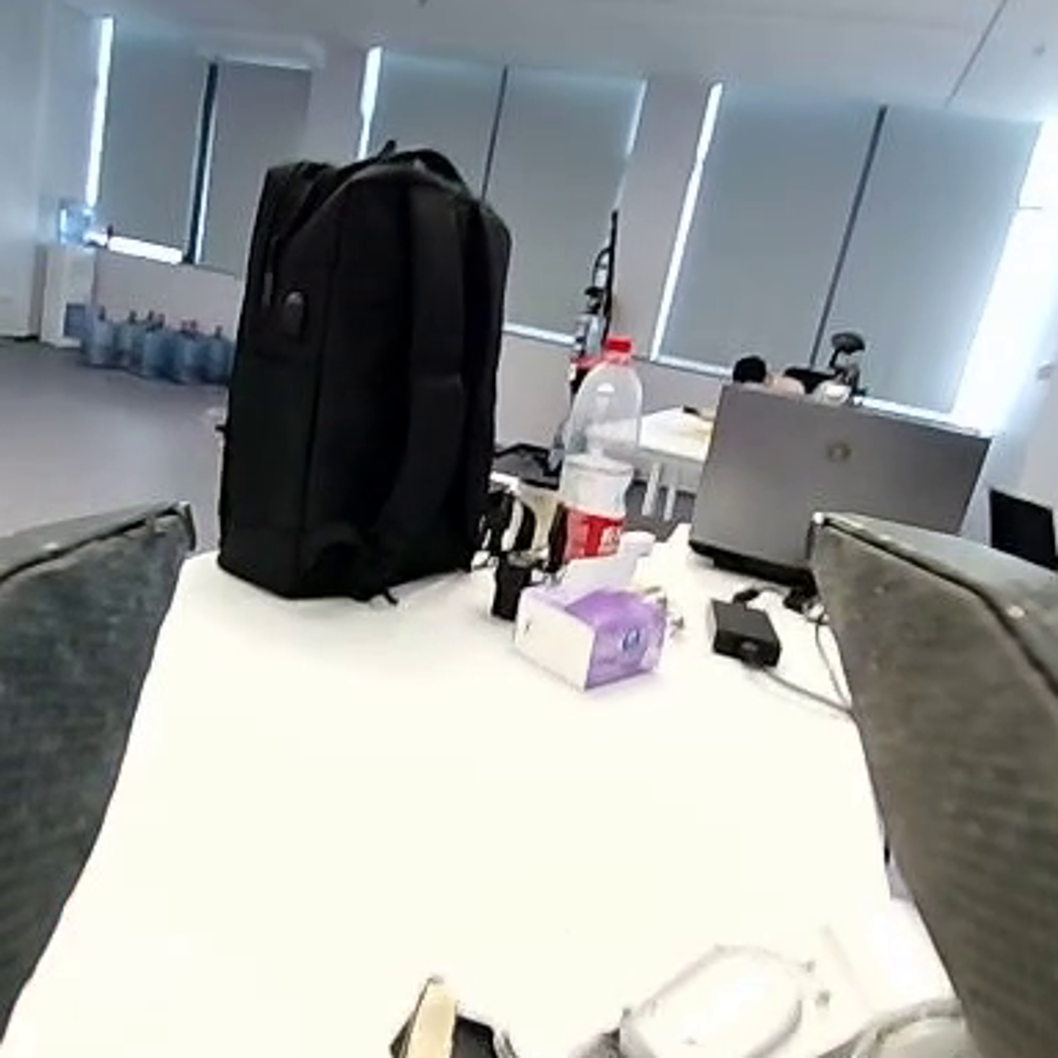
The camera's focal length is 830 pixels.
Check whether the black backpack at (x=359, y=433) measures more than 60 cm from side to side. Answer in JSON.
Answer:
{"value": false}
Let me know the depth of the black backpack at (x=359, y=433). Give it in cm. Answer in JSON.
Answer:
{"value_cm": 78.2}
